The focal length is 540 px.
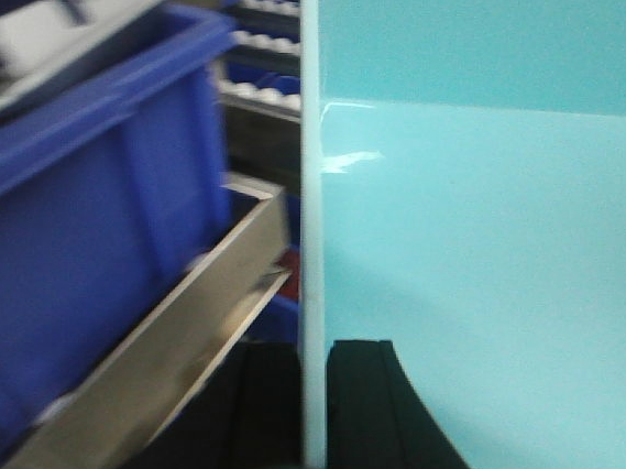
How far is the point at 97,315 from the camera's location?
0.337 meters

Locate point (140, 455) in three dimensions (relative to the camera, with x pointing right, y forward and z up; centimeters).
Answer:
(-2.3, 7.2, -2.9)

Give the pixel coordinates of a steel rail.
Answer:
[174, 357]

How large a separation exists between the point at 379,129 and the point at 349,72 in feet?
0.099

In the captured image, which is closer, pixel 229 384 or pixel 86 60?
pixel 229 384

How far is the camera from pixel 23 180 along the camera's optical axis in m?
0.249

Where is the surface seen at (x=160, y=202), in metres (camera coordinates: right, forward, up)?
(-0.101, 0.359, 0.021)

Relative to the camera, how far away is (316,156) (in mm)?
136

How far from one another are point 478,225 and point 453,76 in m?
0.065

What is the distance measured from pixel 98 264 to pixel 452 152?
221 mm

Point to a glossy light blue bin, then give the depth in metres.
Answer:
[492,258], 0.199 metres

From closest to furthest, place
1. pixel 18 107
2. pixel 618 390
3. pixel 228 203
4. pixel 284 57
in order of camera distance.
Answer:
pixel 618 390 < pixel 18 107 < pixel 228 203 < pixel 284 57

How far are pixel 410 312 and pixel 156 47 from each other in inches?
9.14

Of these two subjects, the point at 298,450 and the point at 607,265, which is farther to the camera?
the point at 607,265

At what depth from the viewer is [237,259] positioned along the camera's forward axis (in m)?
0.437

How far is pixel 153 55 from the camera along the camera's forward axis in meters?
0.315

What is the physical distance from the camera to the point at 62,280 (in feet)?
1.003

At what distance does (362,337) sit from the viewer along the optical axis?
182 mm

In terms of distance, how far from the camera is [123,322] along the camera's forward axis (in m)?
0.358
